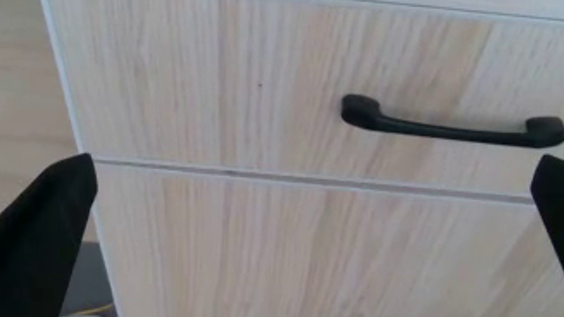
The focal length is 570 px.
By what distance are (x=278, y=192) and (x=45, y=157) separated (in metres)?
0.830

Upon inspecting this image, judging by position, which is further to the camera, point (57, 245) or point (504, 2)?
point (504, 2)

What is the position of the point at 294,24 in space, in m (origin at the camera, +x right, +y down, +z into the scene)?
(0.006, -0.063, 0.275)

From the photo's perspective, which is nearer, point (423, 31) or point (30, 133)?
point (423, 31)

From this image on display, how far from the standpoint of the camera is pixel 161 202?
379 millimetres

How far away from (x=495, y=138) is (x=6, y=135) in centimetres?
95.1

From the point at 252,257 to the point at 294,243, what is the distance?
0.119 feet

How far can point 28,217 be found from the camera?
96mm

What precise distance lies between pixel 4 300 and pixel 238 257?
0.345 m

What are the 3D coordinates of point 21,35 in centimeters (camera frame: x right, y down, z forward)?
(-40.1, -18.8, 88.6)

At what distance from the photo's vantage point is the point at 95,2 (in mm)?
271

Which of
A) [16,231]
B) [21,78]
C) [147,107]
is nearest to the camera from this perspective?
[16,231]

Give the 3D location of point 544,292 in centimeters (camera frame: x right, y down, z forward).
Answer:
(20.5, 10.5, 44.4)

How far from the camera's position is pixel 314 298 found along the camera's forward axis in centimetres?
46.3

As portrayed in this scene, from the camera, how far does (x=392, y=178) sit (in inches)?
13.92

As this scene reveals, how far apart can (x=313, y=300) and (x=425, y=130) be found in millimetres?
212

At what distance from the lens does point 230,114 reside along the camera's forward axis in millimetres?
318

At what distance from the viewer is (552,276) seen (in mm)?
428

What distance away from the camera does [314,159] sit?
342mm

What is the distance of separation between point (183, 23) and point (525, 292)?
0.337 m

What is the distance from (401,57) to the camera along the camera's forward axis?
0.287m

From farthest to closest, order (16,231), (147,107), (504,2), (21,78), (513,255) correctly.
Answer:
1. (21,78)
2. (513,255)
3. (147,107)
4. (504,2)
5. (16,231)

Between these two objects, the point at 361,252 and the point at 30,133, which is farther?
the point at 30,133
